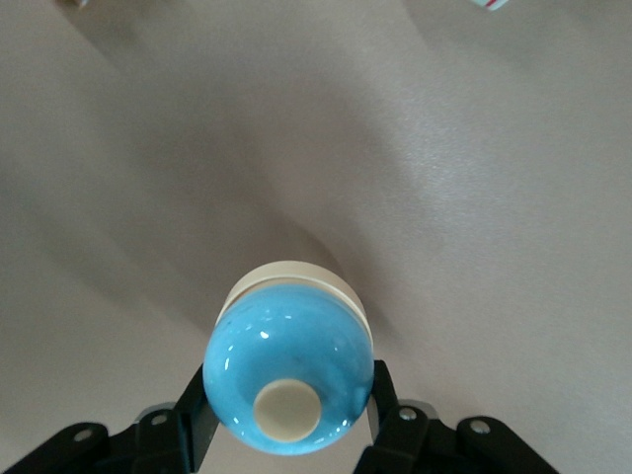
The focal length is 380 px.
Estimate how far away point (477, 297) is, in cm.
17.9
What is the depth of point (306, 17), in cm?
15.2
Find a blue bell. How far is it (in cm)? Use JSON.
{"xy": [290, 384], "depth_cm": 11.1}
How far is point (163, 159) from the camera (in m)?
0.170
